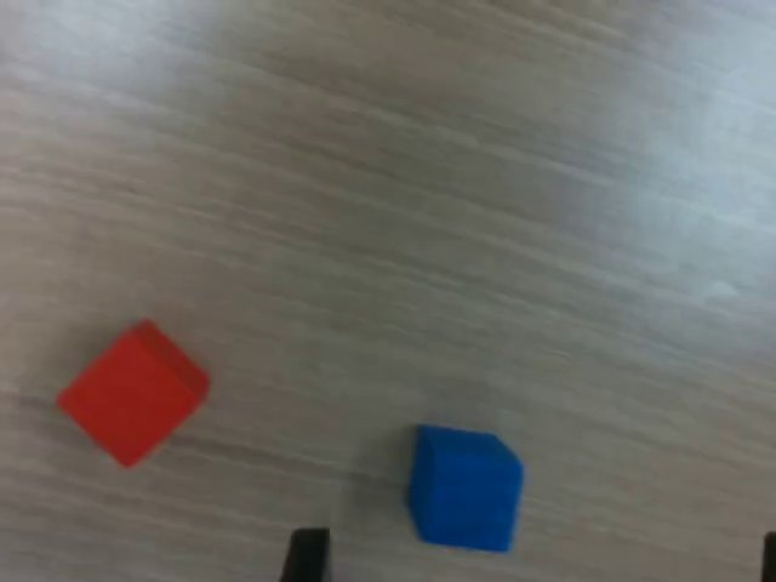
In a mirror-image copy of this picture, where would the red cube at pixel (143, 387) be relative to the blue cube at pixel (467, 475): right or left?
Answer:
Right
To make space for a caption beside the blue cube at pixel (467, 475), away from the red cube at pixel (143, 387), should the image be padded on the left or right edge?
Answer:
Right
